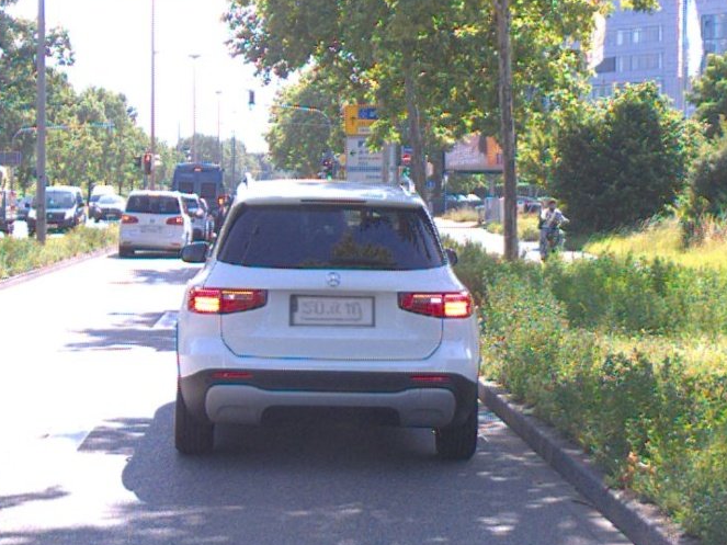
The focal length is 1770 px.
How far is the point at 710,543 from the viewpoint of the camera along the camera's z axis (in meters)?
7.44

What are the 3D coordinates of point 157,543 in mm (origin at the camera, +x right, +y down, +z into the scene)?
(-925, 1156, 7961)

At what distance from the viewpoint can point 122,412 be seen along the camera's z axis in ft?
41.9

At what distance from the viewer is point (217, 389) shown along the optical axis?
9940mm

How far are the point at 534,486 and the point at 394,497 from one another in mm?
953

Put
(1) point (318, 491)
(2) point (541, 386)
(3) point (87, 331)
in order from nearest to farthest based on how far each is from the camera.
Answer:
(1) point (318, 491) → (2) point (541, 386) → (3) point (87, 331)

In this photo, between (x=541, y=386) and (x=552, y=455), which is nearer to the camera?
(x=552, y=455)

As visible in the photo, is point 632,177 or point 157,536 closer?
point 157,536

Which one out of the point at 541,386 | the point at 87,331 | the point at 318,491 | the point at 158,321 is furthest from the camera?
the point at 158,321

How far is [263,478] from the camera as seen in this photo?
9.90 meters

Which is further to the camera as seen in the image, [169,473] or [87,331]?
[87,331]

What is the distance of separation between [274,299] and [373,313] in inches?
22.3

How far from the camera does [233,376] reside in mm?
9918

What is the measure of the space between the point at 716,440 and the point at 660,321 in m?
8.84

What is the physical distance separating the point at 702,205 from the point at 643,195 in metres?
14.2

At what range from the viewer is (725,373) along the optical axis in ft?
46.3

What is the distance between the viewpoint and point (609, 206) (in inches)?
2340

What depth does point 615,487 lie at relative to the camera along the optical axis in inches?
355

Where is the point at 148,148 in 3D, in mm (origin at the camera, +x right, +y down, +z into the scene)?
(-9074, -4986, 74507)

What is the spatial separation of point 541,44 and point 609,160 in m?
19.2

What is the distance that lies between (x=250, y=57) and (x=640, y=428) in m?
63.4

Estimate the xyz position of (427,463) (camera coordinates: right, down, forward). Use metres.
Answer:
(0.37, 1.07, 10.49)

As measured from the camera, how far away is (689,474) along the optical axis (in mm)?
8775
